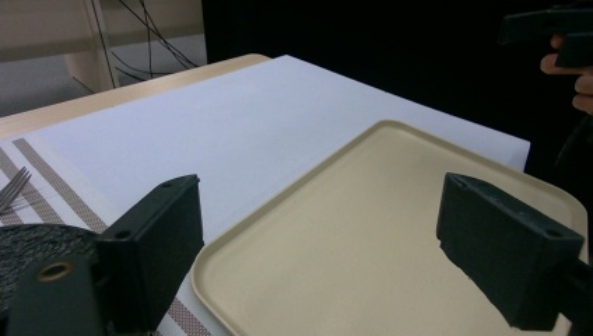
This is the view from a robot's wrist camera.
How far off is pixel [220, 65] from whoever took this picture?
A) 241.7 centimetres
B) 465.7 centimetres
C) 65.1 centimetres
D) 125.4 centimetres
C

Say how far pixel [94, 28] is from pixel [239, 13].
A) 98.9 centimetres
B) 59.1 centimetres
B

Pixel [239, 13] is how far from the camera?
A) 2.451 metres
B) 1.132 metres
B

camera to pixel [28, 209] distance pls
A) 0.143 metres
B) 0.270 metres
B

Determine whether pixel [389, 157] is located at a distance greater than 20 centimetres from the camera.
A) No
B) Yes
B

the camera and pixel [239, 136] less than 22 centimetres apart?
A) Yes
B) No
B

